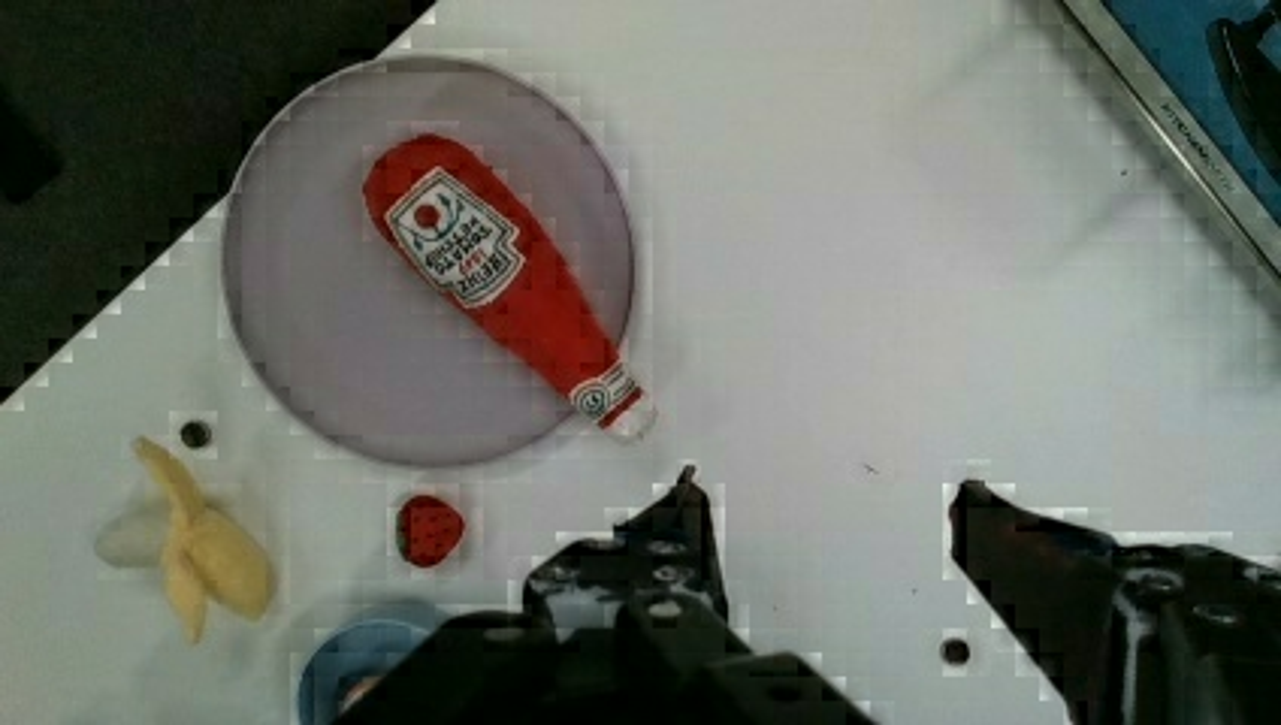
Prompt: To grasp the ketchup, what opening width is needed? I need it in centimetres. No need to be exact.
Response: 6

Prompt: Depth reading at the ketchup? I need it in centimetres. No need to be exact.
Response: 53

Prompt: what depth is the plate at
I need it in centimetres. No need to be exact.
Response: 56

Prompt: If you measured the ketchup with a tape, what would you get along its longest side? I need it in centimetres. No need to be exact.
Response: 22

